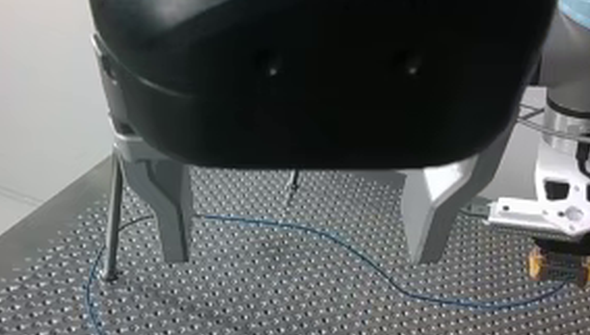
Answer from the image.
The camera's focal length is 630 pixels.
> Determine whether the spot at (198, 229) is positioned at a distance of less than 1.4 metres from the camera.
yes
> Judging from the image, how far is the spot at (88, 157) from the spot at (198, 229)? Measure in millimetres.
approx. 1102 millimetres
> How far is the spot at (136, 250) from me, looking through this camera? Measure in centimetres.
approx. 70.3 centimetres
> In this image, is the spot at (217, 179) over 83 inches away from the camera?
no
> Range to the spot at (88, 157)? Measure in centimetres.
approx. 176.1 centimetres
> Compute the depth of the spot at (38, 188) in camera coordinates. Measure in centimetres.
approx. 185.7 centimetres
